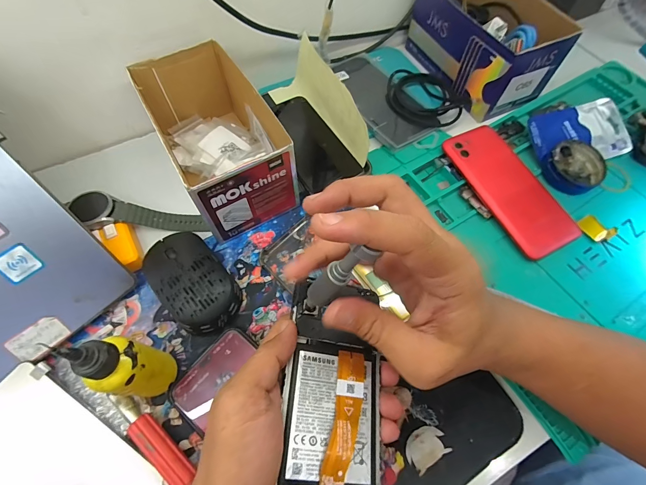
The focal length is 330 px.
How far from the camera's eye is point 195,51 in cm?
35.4

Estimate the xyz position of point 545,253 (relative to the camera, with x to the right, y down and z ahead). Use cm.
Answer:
(22.7, 1.2, 33.7)

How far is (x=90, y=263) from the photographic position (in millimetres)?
290

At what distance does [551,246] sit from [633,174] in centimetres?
16.5

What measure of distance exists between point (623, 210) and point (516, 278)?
167 millimetres

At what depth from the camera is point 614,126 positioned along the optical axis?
15.98 inches

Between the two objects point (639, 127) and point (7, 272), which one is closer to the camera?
point (7, 272)

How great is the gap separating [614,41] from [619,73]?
0.132 meters

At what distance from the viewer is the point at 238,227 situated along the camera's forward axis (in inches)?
13.25

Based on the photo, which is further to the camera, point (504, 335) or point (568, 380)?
point (568, 380)

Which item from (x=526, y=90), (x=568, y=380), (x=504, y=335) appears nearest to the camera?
(x=504, y=335)

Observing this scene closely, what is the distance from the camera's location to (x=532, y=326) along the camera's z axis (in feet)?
0.720

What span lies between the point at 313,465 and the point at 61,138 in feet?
1.313

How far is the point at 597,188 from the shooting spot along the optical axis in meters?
0.387

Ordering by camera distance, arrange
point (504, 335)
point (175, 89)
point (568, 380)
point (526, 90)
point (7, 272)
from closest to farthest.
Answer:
point (504, 335)
point (568, 380)
point (7, 272)
point (175, 89)
point (526, 90)

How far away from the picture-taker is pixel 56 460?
0.823 feet

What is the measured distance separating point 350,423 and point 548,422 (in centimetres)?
17.7

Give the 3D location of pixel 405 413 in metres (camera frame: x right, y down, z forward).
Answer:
(0.069, 0.142, 0.275)

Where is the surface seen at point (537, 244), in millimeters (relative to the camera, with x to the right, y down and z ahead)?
(219, 2, 338)

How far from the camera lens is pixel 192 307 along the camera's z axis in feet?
0.933

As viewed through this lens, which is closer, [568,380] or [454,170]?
[568,380]

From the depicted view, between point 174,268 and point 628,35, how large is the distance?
72.6 centimetres

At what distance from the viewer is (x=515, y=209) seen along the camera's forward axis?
13.77 inches
